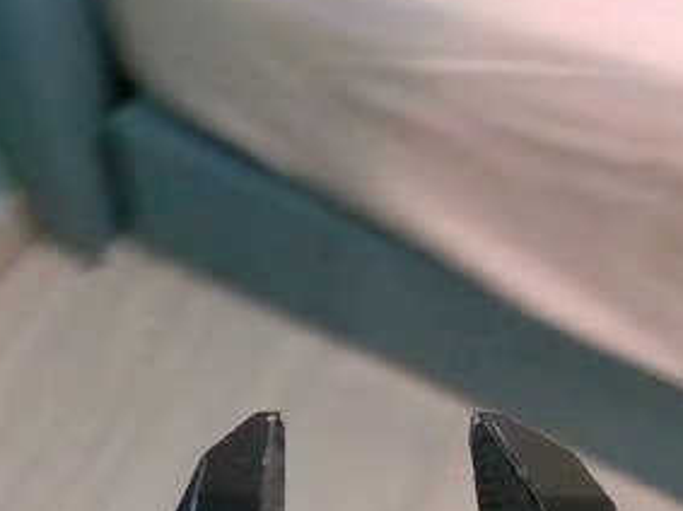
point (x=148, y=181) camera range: 80.8 cm.
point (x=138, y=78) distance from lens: 73.9 cm.
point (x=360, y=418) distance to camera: 81.7 cm.
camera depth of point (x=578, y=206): 60.1 cm.
